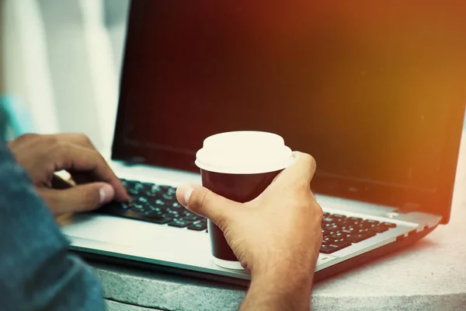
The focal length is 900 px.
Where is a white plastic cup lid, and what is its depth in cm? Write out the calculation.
Location: (244, 153)
Opposite edges: (196, 154), (291, 152)
Apparent size = sqrt((291 - 196)**2 + (154 - 152)**2) = 95 px
Actual size ~ 8.2 cm
Depth = focal length * actual size / apparent size = 900 * 8.2 / 95 = 77.7 cm
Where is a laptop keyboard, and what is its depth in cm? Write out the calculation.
Location: (179, 217)
Opposite edges: (97, 210), (395, 226)
Apparent size = sqrt((395 - 97)**2 + (226 - 210)**2) = 298 px
Actual size ~ 30.1 cm
Depth = focal length * actual size / apparent size = 900 * 30.1 / 298 = 90.9 cm
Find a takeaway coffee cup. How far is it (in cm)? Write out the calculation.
Location: (239, 175)
Opposite edges: (214, 262), (253, 131)
Apparent size = sqrt((253 - 214)**2 + (262 - 131)**2) = 137 px
Actual size ~ 11.7 cm
Depth = focal length * actual size / apparent size = 900 * 11.7 / 137 = 76.9 cm
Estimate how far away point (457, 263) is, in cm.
82.8
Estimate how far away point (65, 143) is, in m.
0.98
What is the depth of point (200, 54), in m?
1.05
